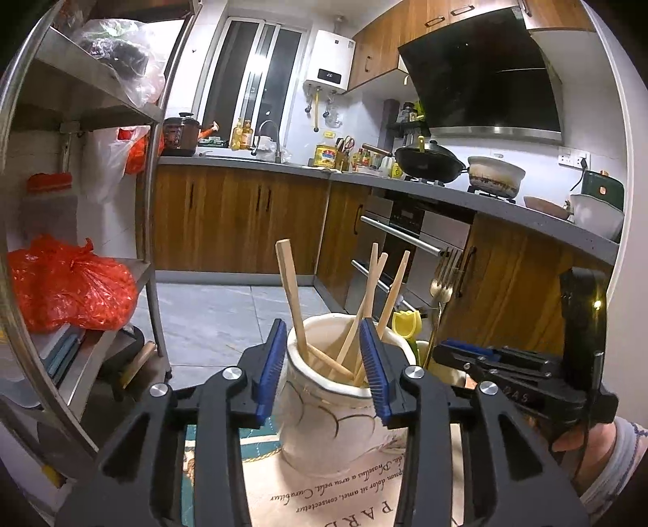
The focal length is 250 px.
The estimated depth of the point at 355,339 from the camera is 18.1 cm.
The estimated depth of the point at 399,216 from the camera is 89.3 cm.
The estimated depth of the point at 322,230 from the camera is 161.5 cm.
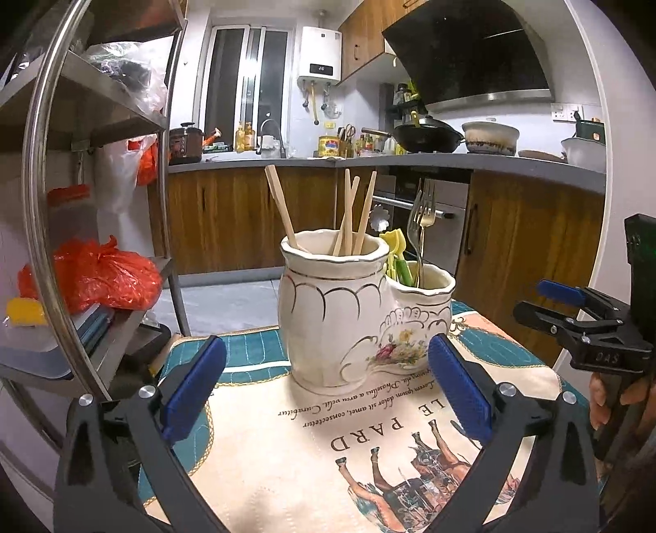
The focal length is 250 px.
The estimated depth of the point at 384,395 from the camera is 20.8 cm.
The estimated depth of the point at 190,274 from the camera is 147.5 cm.
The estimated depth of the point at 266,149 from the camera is 175.5 cm.
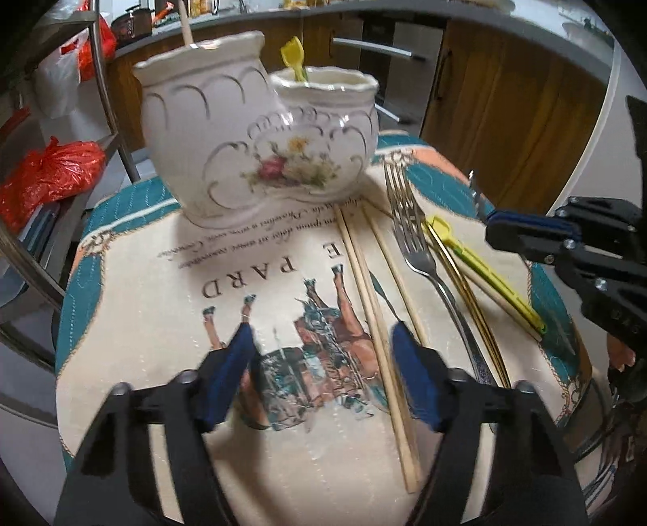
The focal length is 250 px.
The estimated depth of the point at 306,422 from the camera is 10.4 cm.
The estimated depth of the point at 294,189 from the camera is 18.3 cm.
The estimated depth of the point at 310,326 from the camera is 13.7 cm.
